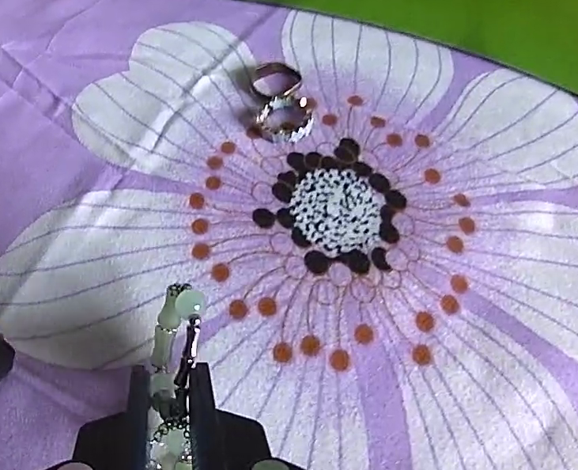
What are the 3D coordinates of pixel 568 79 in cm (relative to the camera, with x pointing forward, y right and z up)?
(18.3, 12.8, 6.7)

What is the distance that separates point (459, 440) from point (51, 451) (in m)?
0.119

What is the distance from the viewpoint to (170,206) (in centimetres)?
16.9

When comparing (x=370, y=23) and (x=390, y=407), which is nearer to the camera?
(x=390, y=407)

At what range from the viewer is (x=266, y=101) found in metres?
0.192

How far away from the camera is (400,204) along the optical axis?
0.163 m

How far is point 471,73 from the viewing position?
7.77 inches

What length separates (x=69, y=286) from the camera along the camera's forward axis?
0.505 feet

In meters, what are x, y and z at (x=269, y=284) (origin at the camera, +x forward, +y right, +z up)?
(0.151, -0.006, -0.015)

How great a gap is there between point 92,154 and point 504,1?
7.23 inches

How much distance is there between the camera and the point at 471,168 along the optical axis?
0.169m

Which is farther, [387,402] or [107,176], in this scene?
[107,176]

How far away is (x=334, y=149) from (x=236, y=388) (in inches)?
3.65

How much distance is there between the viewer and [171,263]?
15.6cm

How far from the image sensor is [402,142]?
0.176 m

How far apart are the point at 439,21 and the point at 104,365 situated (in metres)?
0.193

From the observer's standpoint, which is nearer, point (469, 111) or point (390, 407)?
point (390, 407)
